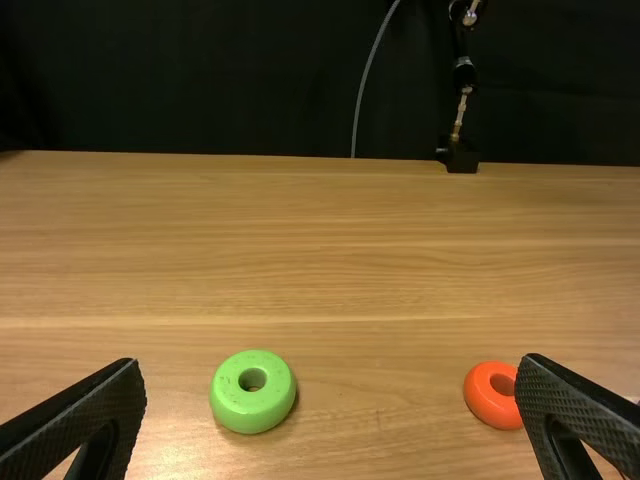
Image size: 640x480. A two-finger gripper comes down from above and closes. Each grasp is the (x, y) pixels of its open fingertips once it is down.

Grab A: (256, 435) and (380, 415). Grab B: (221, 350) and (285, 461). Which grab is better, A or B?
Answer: B

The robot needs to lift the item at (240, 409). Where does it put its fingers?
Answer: [[193, 403], [310, 389]]

